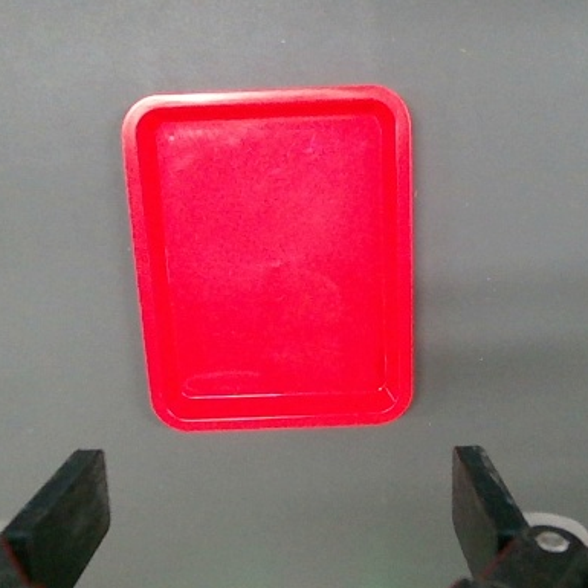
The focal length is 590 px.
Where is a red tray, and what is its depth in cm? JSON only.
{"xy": [272, 196], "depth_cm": 58.0}
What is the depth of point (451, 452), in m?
0.64
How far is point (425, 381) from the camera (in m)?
0.62
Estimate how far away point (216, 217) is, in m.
0.58
